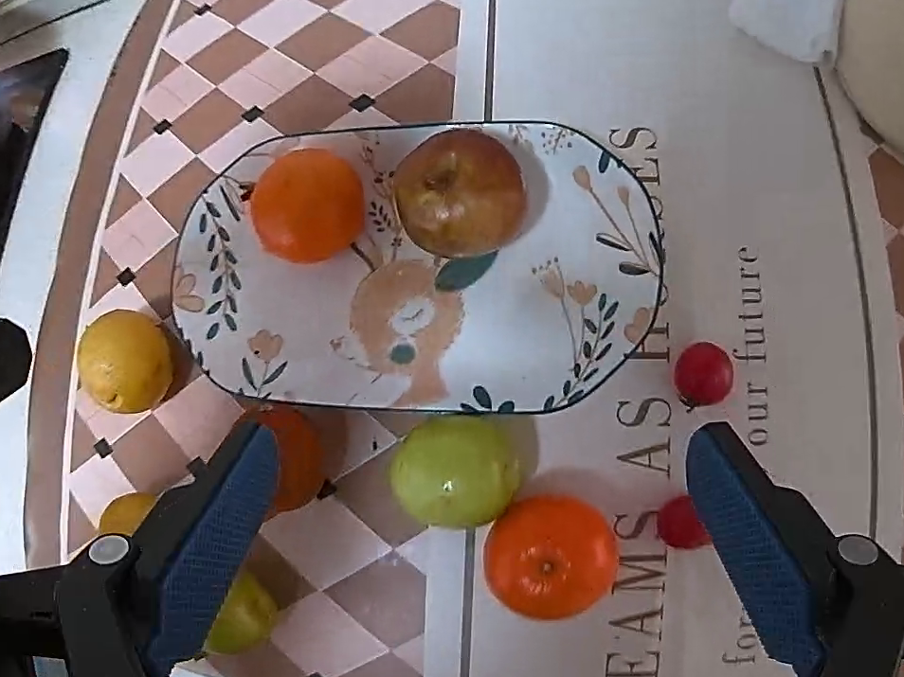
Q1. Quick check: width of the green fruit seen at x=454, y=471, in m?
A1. 0.063 m.

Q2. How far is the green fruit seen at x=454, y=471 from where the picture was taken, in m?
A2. 0.244 m.

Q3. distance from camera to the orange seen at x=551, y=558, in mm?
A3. 230 mm.

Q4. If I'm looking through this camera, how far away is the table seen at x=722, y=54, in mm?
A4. 345 mm.

